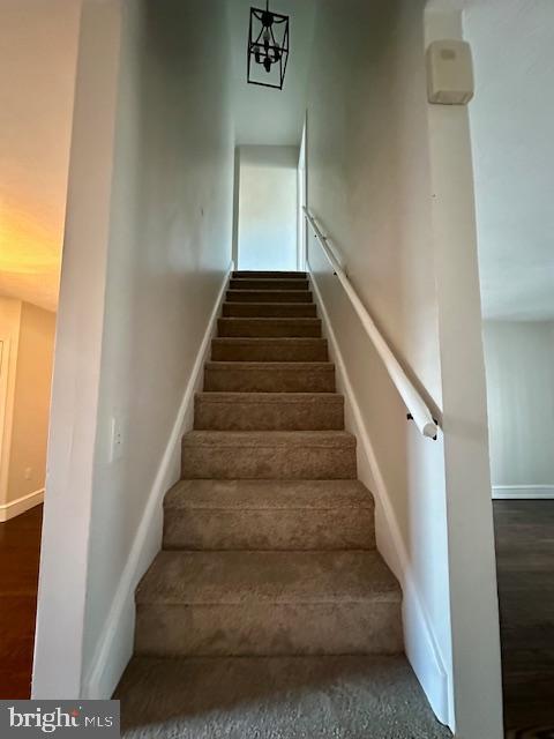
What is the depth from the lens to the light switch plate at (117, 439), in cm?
96.2
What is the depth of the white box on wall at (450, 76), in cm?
89.0
